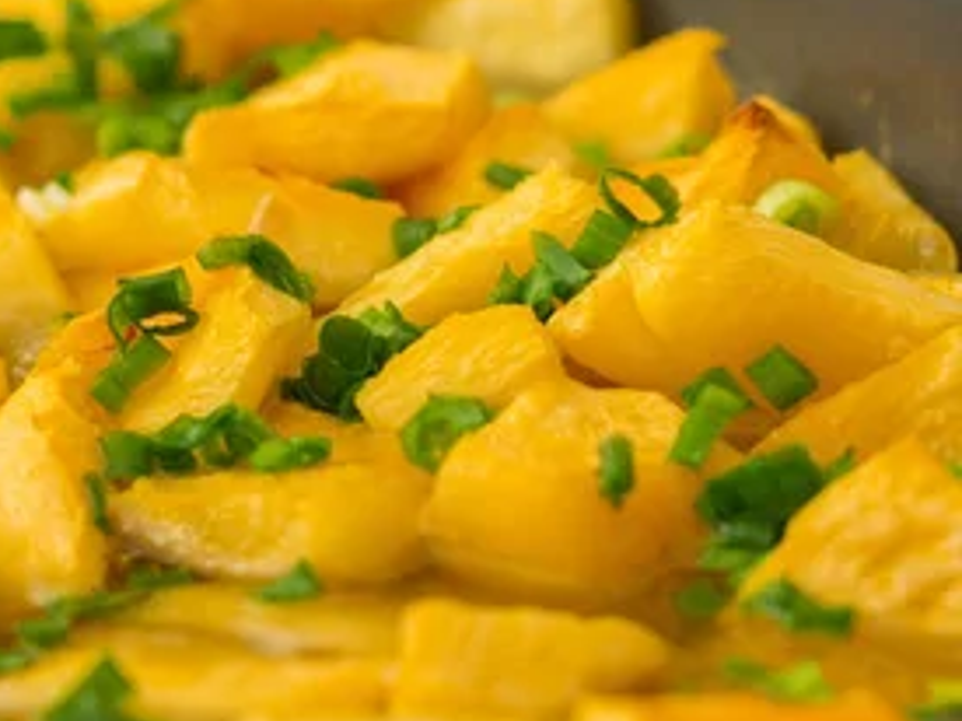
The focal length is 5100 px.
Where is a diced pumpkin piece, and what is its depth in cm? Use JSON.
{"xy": [194, 684], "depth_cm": 41.9}
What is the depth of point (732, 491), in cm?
45.3
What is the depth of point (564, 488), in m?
0.447
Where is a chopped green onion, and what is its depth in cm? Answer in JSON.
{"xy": [351, 358], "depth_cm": 48.4}
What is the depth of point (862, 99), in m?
0.538
